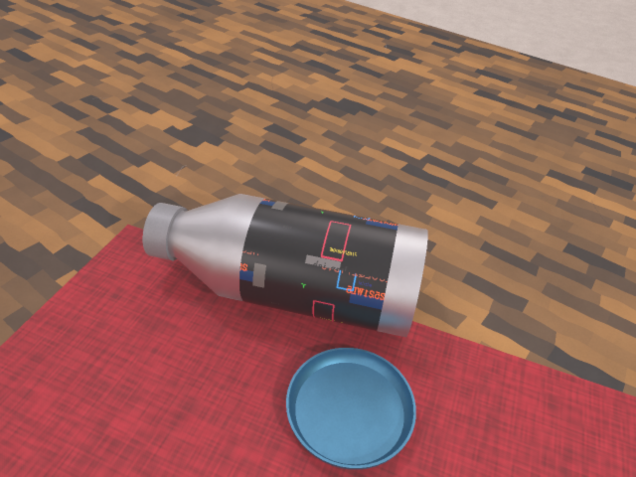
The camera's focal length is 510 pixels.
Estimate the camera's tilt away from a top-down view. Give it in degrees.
approx. 47°
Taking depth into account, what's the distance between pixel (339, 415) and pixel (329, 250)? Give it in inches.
approx. 3.0 inches
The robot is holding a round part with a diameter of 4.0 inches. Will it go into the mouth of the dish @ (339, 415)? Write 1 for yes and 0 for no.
0
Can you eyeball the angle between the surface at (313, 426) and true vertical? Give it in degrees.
approx. 90°
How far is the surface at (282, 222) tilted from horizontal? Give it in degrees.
approx. 8°
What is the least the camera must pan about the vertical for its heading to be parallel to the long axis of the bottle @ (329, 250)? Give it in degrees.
approx. 80°
